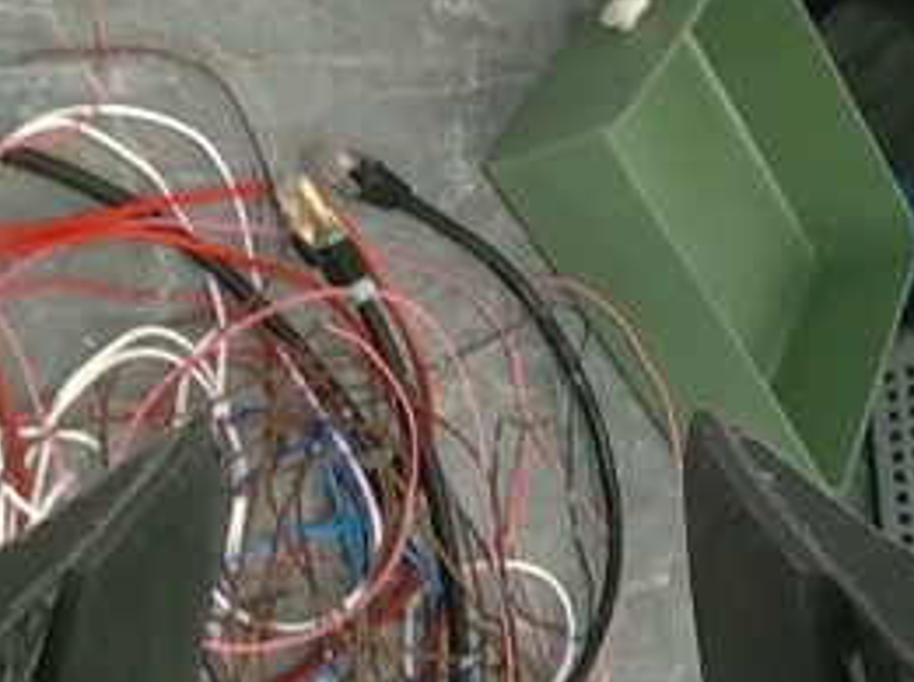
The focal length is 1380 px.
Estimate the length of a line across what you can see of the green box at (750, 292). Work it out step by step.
Real size ≈ 20.8 cm
Opposite edges: (621, 34), (845, 481)
Size in pixels = √((845 − 621)² + (481 − 34)²) = 500 px
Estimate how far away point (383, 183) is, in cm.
46.2
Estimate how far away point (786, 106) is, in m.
0.660
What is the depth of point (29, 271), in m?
0.369
